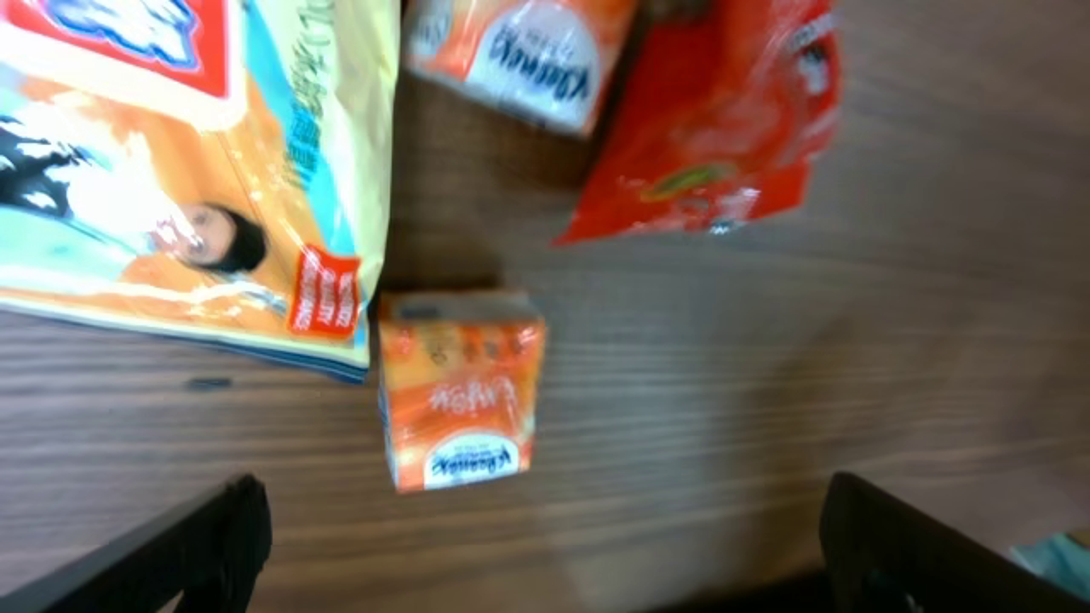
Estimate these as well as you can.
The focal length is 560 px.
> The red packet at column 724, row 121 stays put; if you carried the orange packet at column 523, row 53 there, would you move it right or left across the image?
right
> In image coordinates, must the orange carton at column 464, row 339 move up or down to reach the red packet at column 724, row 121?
up
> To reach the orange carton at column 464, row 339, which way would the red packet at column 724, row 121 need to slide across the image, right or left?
left
